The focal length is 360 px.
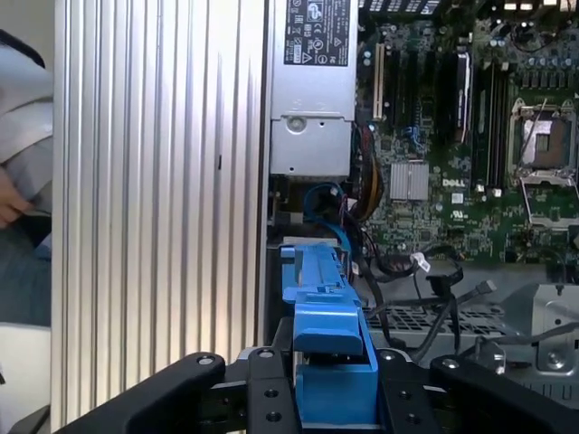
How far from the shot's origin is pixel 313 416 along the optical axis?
0.102 meters

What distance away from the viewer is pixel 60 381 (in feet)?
1.543

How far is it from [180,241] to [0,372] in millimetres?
454

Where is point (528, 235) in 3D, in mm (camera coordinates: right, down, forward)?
(277, 16, 411)

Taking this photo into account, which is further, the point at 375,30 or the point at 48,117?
the point at 48,117

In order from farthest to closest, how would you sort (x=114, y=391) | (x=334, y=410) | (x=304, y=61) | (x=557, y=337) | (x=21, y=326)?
(x=21, y=326) > (x=114, y=391) > (x=557, y=337) > (x=304, y=61) > (x=334, y=410)

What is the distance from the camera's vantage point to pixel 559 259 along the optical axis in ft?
1.367

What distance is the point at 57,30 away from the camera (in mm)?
451

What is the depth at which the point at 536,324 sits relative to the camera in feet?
1.121

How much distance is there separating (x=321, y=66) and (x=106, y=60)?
1.048ft

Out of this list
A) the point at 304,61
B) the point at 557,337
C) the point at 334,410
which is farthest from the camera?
the point at 557,337

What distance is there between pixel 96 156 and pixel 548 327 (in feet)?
1.796

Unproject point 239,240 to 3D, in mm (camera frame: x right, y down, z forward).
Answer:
(-65, 24, 453)

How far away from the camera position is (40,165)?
618 mm

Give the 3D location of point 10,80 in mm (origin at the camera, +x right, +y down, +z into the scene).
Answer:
(-487, -245, 616)

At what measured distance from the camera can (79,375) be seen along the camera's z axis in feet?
1.536

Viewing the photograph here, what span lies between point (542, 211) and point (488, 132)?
0.121 metres

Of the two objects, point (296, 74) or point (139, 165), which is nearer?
point (296, 74)

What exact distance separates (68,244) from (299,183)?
327 mm

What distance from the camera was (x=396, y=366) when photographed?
10.8 centimetres

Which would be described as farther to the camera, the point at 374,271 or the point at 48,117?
the point at 48,117

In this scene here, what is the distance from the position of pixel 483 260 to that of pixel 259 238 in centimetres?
29.2

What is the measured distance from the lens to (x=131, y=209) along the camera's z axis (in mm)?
456
